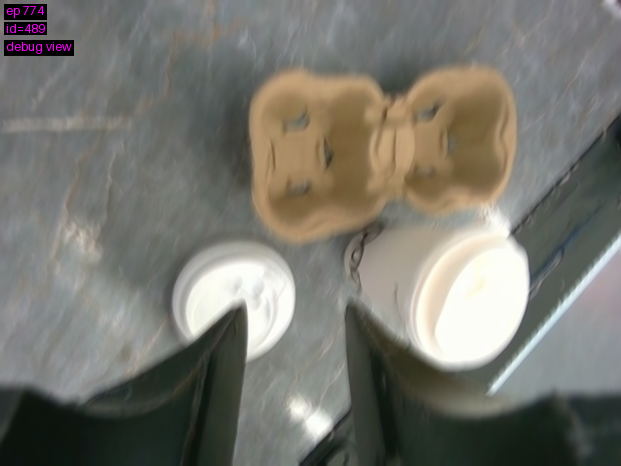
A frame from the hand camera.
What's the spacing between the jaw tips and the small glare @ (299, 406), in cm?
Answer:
Approx. 23.7 cm
